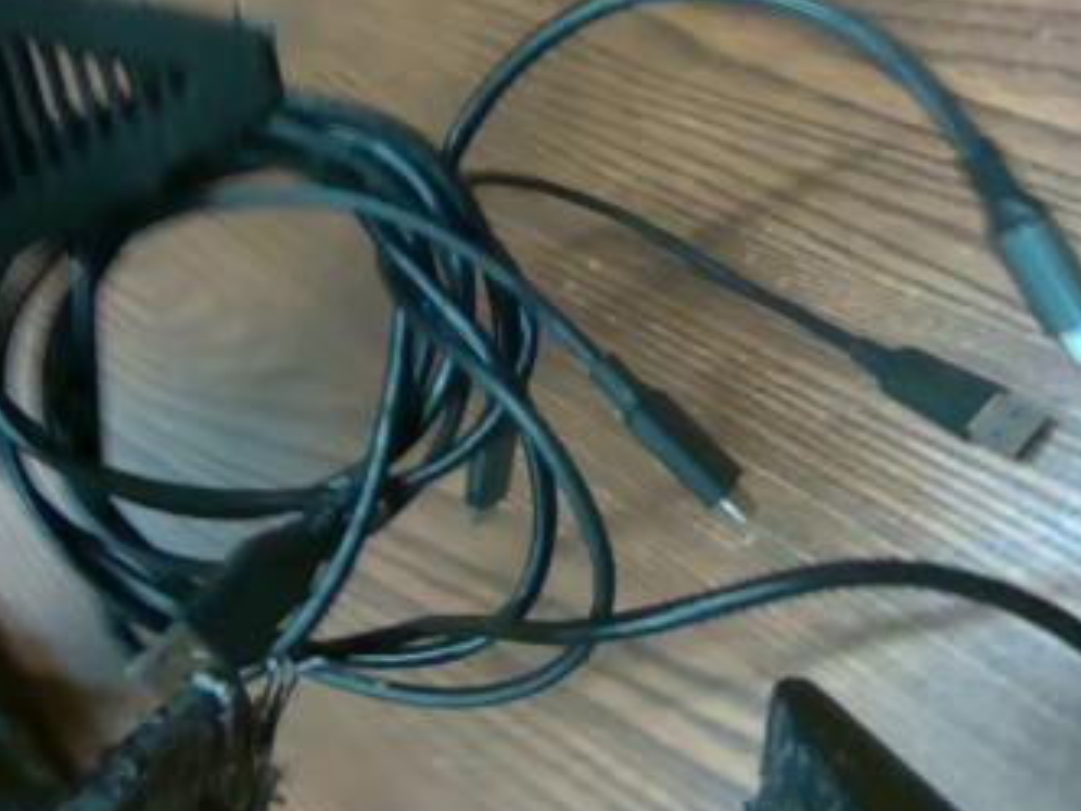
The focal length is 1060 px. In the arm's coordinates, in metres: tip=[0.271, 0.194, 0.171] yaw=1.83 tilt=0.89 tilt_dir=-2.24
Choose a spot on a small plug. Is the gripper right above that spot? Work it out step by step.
Small plug: at (962, 398)
Where the gripper would land: (1013, 653)
Offset right in the picture ≈ -0.006 m
Offset up in the picture ≈ 0.059 m
Picture right, in the arm's axes = (cos(yaw), sin(yaw)) = (cos(1.83), sin(1.83)) = (-0.256, 0.967)
Picture up, in the arm's axes = (-sin(yaw), cos(yaw)) = (-0.967, -0.256)
Move = offset right × picture right + offset up × picture up = -0.006 × (-0.256, 0.967) + 0.059 × (-0.967, -0.256) = (-0.056, -0.021) m
New position = tip + move = (0.271, 0.194) + (-0.056, -0.021) = (0.215, 0.173) m
Length of the move = √((-0.056)² + (-0.021)²) = 0.060 m
Lined up (within 0.02 m)? 0.060 ≥ 0.02, so no
